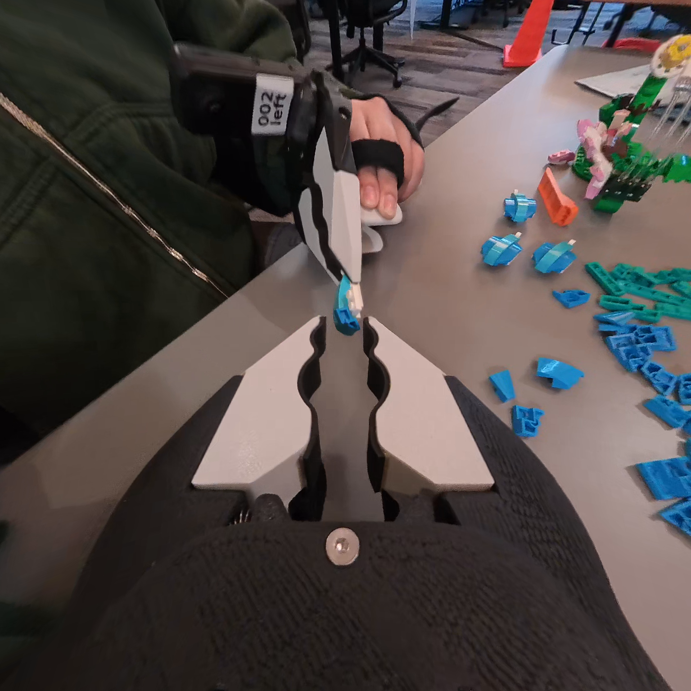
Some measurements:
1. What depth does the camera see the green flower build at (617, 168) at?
~218 mm
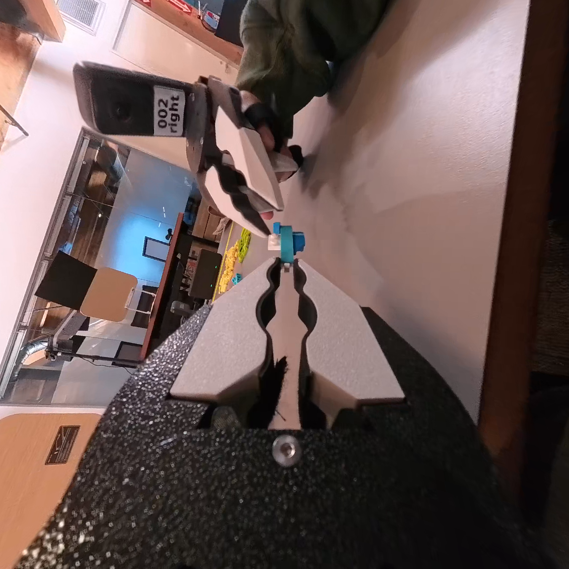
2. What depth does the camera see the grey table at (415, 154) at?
~125 mm
